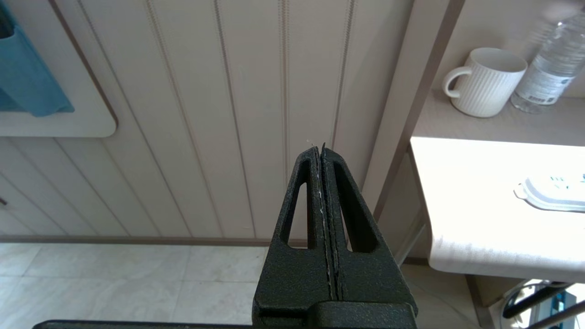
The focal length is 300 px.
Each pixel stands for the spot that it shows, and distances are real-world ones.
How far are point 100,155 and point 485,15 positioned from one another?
937 mm

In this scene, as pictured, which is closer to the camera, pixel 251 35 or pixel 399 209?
pixel 251 35

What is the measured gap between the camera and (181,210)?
3.236 feet

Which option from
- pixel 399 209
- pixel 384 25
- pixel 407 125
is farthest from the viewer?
pixel 399 209

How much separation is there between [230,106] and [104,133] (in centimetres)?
33.3

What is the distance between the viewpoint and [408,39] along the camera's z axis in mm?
505

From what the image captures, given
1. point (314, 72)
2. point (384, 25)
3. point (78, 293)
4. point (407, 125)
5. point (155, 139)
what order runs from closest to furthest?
point (407, 125)
point (384, 25)
point (314, 72)
point (155, 139)
point (78, 293)

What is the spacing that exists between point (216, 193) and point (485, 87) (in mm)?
727

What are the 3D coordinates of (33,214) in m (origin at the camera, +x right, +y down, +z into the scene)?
(-0.915, 0.166, 1.045)

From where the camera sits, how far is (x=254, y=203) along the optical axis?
0.95 meters

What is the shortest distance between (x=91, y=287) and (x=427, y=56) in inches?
49.20

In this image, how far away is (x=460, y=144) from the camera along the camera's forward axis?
493 millimetres

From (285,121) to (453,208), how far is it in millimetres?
417

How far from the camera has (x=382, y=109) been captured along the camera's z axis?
26.41 inches

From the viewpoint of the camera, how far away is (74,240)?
1.16m

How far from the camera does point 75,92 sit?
0.66 metres

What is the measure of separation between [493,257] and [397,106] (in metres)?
0.28

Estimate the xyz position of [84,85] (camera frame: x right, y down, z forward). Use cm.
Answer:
(-45.2, -17.8, 64.5)

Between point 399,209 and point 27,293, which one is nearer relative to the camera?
point 399,209

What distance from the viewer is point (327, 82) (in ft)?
2.06

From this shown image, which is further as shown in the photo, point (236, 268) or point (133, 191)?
point (236, 268)

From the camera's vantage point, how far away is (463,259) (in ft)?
1.26

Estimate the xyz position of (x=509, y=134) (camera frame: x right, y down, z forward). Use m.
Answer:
(0.373, -0.056, 0.510)
